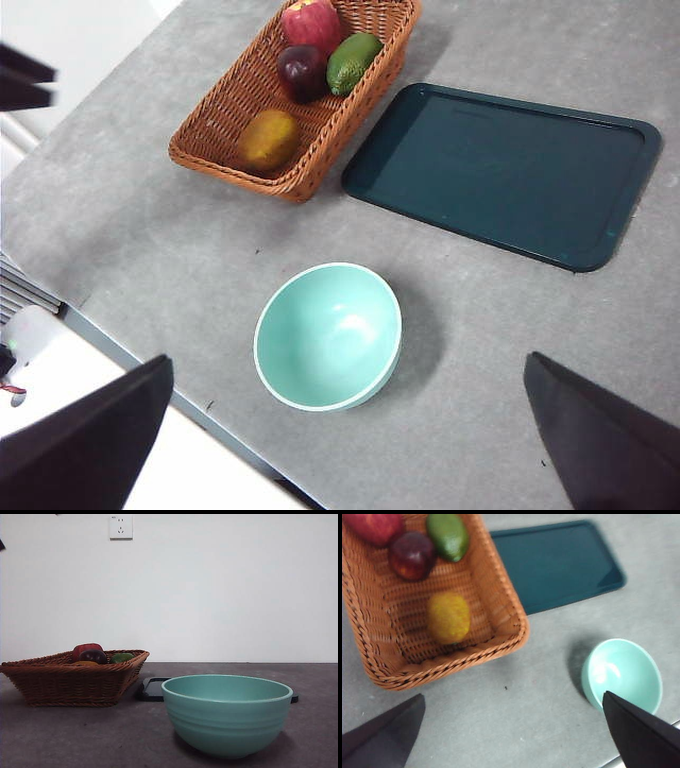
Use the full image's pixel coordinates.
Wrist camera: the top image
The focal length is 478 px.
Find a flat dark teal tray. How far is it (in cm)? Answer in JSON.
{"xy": [500, 171], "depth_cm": 45.4}
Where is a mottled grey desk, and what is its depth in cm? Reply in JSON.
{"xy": [161, 245], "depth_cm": 54.9}
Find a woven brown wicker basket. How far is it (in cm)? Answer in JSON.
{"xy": [351, 90], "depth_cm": 53.0}
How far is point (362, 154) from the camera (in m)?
0.520
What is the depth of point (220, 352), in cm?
45.3
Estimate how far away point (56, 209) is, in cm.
64.5
